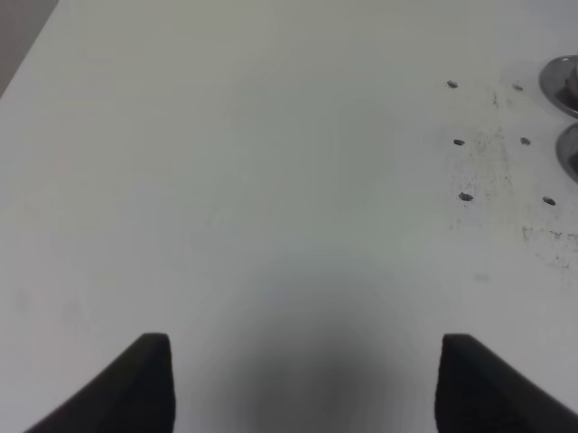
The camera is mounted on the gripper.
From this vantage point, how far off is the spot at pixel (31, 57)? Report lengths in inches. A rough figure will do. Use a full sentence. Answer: The spot at pixel (31, 57) sits 21 inches from the camera.
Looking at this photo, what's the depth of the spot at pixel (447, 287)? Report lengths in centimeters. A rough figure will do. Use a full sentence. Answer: Seen from the camera, the spot at pixel (447, 287) lies at a depth of 40 centimeters.
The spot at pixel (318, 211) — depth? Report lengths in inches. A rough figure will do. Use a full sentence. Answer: The spot at pixel (318, 211) has a depth from the camera of 17 inches.
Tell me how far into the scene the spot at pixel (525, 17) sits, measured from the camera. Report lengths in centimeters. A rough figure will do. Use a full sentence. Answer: From where the picture was taken, the spot at pixel (525, 17) is about 62 centimeters away.
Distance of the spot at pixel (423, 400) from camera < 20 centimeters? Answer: yes
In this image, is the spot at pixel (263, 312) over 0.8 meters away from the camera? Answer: no
